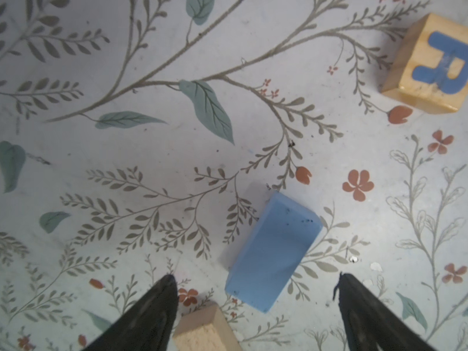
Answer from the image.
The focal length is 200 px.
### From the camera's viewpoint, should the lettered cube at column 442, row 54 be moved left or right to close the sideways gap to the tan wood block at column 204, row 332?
Left.

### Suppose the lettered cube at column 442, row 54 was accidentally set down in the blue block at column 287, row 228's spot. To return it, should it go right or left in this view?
Right.

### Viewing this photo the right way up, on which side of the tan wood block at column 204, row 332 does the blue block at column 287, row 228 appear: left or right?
Right.

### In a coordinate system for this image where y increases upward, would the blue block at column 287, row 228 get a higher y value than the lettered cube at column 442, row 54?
No.

